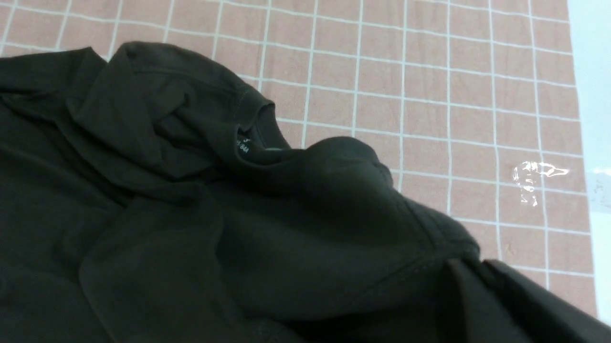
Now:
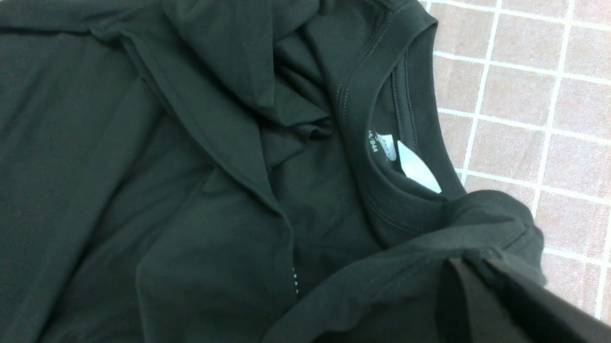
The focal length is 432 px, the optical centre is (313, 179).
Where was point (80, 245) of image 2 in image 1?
out of view
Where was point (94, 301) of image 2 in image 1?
out of view
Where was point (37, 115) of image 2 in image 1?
out of view
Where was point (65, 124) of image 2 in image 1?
out of view
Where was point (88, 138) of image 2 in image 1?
out of view
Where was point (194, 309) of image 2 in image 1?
out of view
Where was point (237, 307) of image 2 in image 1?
out of view
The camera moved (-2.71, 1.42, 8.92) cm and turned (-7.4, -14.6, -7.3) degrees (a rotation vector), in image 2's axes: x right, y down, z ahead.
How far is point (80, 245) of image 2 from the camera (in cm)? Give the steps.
Same point in image 1: out of view, so can't triangulate
Depth by eye ≈ 28.8 cm
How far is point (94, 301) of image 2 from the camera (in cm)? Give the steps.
Same point in image 1: out of view, so can't triangulate
Depth by eye ≈ 28.7 cm
